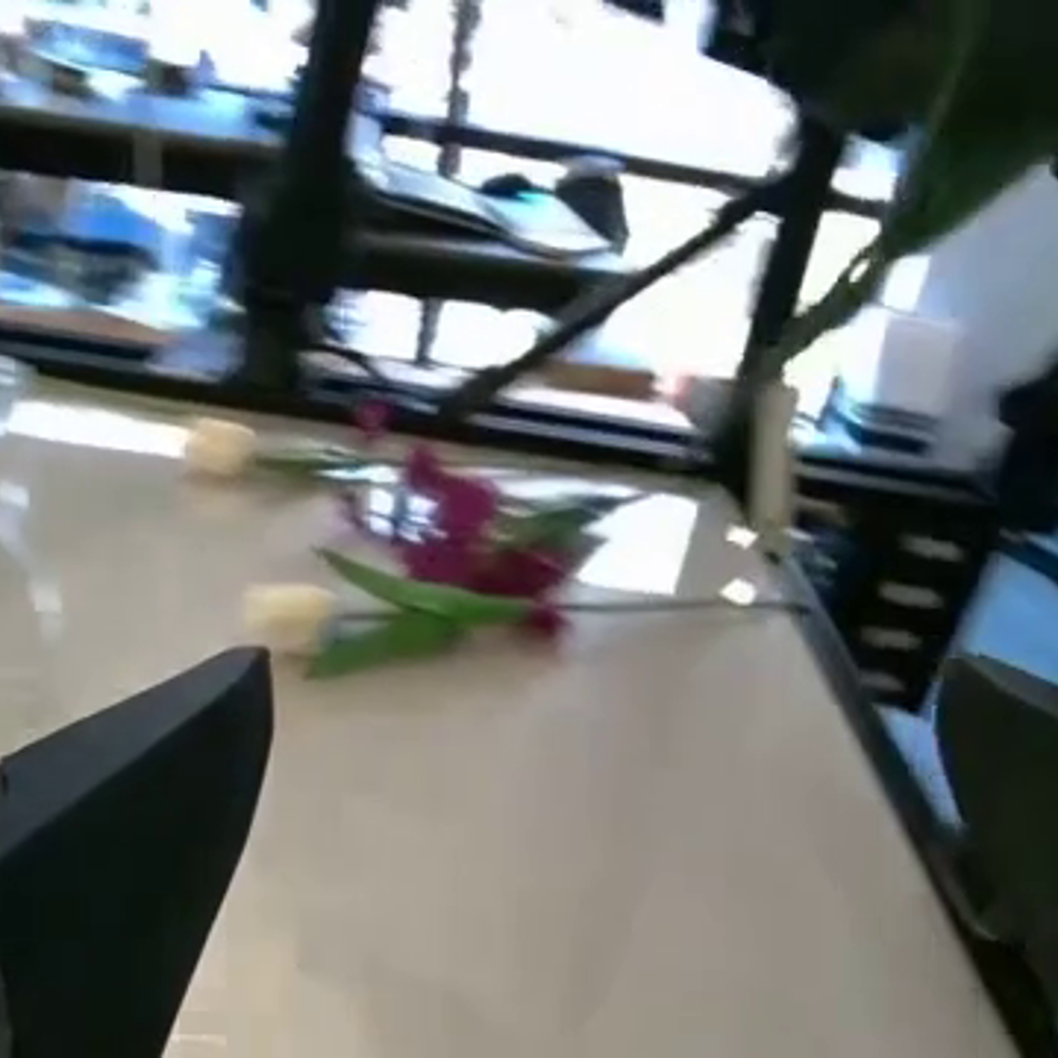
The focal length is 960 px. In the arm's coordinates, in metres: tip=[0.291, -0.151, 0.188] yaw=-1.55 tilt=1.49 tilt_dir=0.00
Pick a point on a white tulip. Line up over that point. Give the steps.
White tulip: pixel (289, 612)
Where the gripper would land: below the image
Offset right in the image ≈ -0.083 m
Offset up in the image ≈ 0.286 m
Image right, in the arm's axes = (cos(yaw), sin(yaw)) = (cos(-1.55), sin(-1.55)) = (0.021, -1.000)
Image up, in the arm's axes = (-sin(yaw), cos(yaw)) = (1.000, 0.021)
Move = offset right * image right + offset up * image up = -0.083 * (0.021, -1.000) + 0.286 * (1.000, 0.021) = (0.284, 0.089) m
Target = tip + move = (0.291, -0.151) + (0.284, 0.089) = (0.575, -0.062) m
Length of the move = sqrt(0.284^2 + 0.089^2) = 0.298 m
Already lined up (within 0.02 m)? 0.298 >= 0.02, so no
